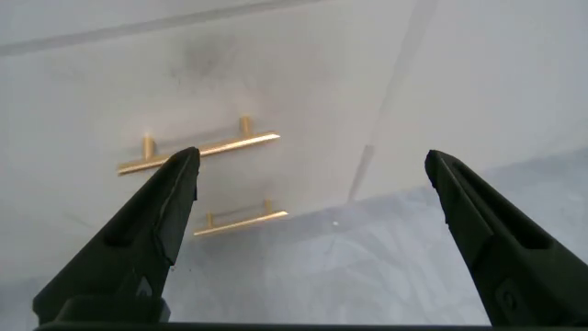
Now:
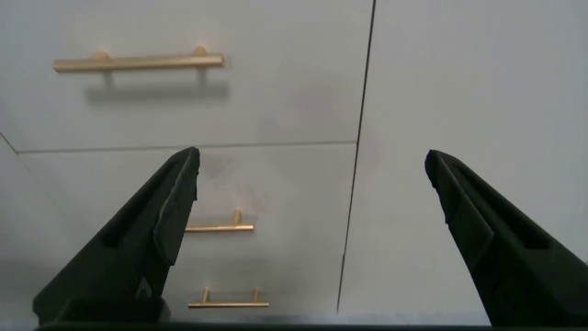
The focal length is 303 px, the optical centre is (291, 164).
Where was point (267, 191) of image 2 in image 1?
[286, 89]
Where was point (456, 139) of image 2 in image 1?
out of view
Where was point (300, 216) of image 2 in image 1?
[321, 114]
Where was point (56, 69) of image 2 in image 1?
out of view
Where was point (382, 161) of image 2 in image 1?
[424, 27]
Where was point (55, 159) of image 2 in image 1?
out of view
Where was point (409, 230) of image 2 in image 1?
[428, 108]
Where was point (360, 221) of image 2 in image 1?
[383, 107]
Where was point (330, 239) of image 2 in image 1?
[348, 134]
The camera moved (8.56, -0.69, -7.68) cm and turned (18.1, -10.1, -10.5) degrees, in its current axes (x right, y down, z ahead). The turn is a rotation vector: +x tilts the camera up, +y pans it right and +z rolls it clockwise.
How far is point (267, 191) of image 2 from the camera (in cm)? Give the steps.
Same point in image 1: (286, 89)
Lens distortion: small
Corrected for the turn = (286, 89) rotated by (-18.1, 10.1, 10.5) degrees = (344, 191)
Parallax in x = 344 - 267 = 77 px
Pixels from centre = 344 - 291 = 53 px
Depth = (focal length * move right - pixels from centre * move ahead) / parallax = (303 * 8.56 - 53 * (-7.68)) / 77 = (2593.68 - (-407.04)) / 77 = 3000.72 / 77 = 39.0 cm
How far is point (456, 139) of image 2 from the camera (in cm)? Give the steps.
Same point in image 1: out of view, so can't triangulate
Estimated depth: about 34.6 cm
